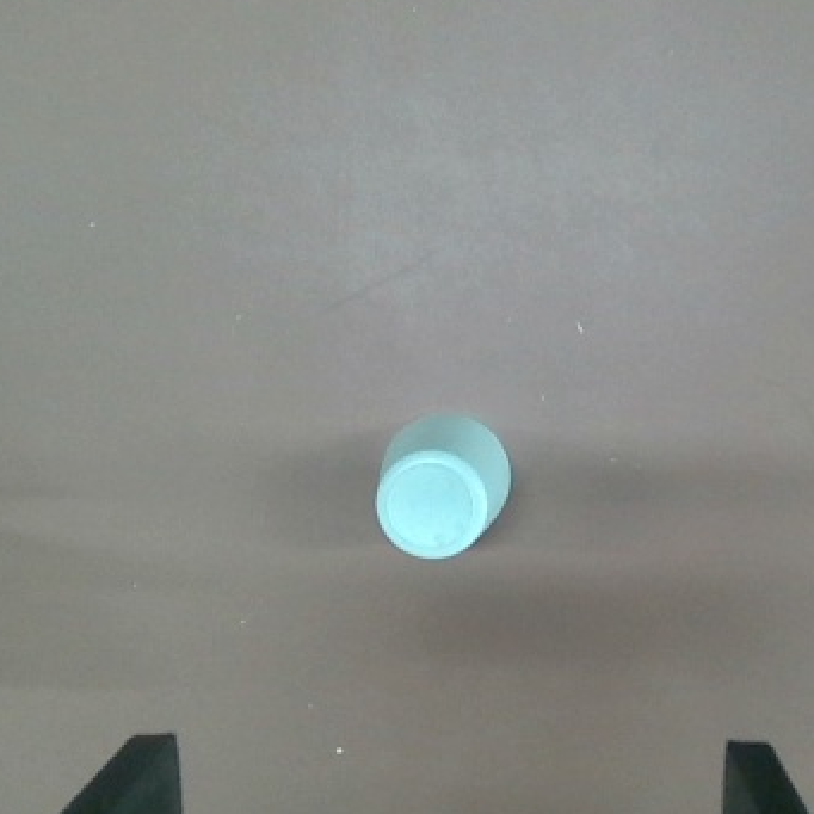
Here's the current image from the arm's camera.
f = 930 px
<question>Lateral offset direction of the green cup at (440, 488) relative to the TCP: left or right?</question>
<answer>left</answer>
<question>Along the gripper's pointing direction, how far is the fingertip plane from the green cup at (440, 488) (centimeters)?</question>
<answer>29.7</answer>
